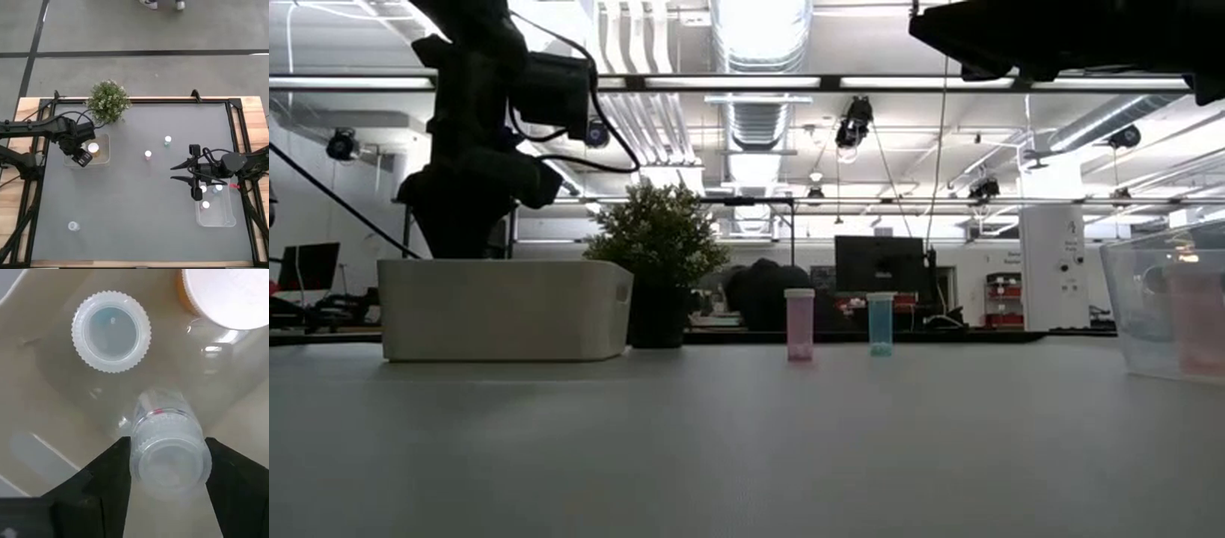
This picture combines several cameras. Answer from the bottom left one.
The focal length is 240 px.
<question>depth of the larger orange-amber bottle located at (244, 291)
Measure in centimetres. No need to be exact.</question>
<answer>Around 9 cm.</answer>
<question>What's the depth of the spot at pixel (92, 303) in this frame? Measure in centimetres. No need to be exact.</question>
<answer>Close to 10 cm.</answer>
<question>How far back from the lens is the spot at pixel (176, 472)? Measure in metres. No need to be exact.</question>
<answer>I'd say 0.09 m.</answer>
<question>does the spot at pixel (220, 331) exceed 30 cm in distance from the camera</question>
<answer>No.</answer>
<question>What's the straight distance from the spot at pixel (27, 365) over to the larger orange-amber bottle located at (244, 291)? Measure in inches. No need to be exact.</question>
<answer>approx 5 in</answer>
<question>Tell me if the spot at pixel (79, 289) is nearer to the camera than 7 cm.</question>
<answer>No.</answer>
